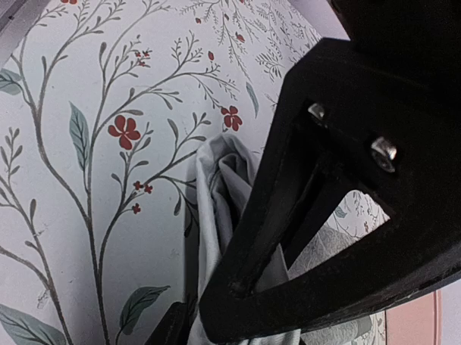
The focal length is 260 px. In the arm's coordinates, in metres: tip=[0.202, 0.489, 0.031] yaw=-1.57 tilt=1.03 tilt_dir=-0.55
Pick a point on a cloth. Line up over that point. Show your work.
Cloth: pixel (227, 166)
Where the gripper would land: (223, 311)
Offset right in the picture ≈ 0.013 m
Offset up in the picture ≈ 0.070 m
Picture right, in the arm's axes = (cos(yaw), sin(yaw)) = (cos(-1.57), sin(-1.57)) = (0.001, -1.000)
Picture up, in the arm's axes = (-sin(yaw), cos(yaw)) = (1.000, 0.001)
Move = offset right · picture right + offset up · picture up = 0.013 · (0.001, -1.000) + 0.070 · (1.000, 0.001) = (0.070, -0.013) m
Goal = tip + move = (0.202, 0.489) + (0.070, -0.013) = (0.272, 0.476) m
Distance to move = √(0.070² + (-0.013)²) = 0.071 m
Lined up before the move (within 0.02 m)? 0.071 ≥ 0.02, so no
